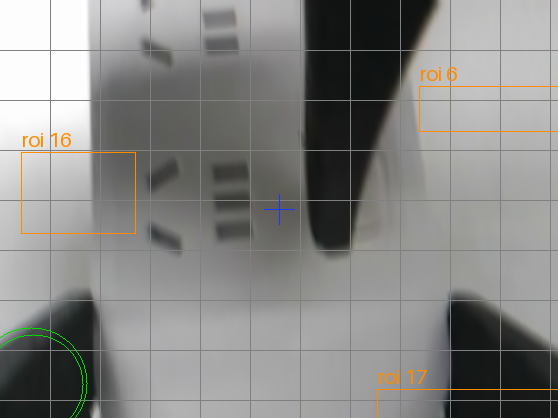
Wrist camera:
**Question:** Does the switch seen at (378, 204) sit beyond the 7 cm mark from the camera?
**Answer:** yes

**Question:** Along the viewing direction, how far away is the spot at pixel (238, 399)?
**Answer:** about 10.6 cm

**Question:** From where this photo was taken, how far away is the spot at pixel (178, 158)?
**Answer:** about 11.2 cm

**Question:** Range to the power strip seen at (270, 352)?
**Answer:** about 10.7 cm

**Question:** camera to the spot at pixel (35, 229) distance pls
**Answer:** about 14.6 cm

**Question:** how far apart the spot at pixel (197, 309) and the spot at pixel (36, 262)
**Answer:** about 5.9 cm

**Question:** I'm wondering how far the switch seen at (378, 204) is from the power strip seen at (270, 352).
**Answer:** about 3.5 cm

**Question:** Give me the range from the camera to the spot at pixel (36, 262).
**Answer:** about 14.4 cm

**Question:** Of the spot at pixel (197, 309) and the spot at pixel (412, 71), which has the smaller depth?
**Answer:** the spot at pixel (197, 309)

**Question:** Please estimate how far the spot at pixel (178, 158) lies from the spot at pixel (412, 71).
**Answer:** about 7.4 cm

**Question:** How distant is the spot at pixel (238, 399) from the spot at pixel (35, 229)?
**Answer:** about 7.4 cm

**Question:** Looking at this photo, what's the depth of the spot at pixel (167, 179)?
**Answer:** about 11.2 cm

